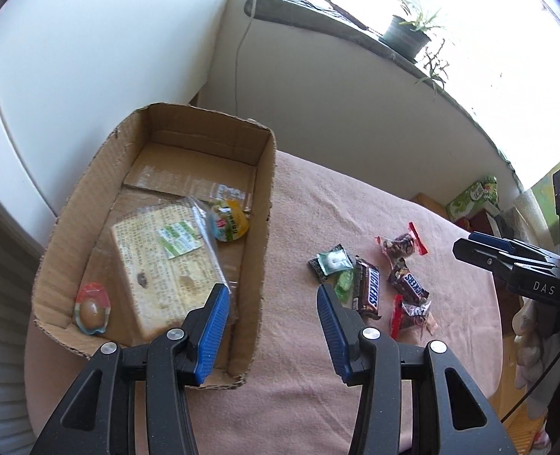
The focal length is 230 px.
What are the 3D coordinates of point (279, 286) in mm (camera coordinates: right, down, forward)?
(0, 59, 230)

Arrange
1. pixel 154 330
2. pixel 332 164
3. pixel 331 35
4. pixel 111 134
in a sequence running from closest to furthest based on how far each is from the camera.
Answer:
pixel 154 330, pixel 111 134, pixel 331 35, pixel 332 164

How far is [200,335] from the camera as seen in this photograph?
0.242ft

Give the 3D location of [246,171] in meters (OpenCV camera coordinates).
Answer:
(-0.041, -0.070, 0.283)

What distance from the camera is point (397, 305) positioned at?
0.243 m

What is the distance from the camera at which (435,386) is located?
0.150 ft

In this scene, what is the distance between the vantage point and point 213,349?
8.1cm

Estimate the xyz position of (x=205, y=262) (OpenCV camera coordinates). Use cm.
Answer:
(-5.8, 2.7, 17.4)

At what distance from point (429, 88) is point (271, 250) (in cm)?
71.3

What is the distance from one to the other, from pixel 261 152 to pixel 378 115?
56.4 centimetres

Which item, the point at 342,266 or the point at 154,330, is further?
the point at 342,266

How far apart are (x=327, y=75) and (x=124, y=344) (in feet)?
2.351

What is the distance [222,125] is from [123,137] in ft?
0.380

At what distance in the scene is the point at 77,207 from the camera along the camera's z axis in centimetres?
14.3

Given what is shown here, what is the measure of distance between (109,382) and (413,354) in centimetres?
10.3

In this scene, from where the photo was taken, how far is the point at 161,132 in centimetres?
25.0

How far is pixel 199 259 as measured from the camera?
0.174 m

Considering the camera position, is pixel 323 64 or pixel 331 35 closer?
pixel 331 35

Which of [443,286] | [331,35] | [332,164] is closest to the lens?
[443,286]

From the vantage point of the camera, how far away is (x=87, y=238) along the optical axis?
0.162 metres

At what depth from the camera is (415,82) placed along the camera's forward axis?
1.693 feet

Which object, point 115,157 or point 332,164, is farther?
point 332,164

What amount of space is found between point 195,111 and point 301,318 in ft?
0.828
